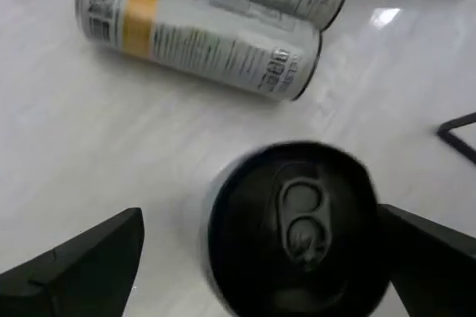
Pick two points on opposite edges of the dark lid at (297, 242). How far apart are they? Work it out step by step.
Real size ≈ 4.9 cm
Endpoints: (209, 256), (377, 230)
Size in the image = √((377 - 209)² + (256 - 230)²) = 170 px
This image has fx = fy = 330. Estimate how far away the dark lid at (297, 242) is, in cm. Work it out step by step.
Depth = focal length · real size / size in the image = 330 · 4.9 / 170 = 9.5 cm
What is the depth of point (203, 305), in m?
0.230
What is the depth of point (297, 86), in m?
0.218
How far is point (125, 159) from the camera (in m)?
0.233
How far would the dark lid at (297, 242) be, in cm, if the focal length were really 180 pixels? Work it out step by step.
Depth = focal length · real size / size in the image = 180 · 4.9 / 170 = 5.2 cm
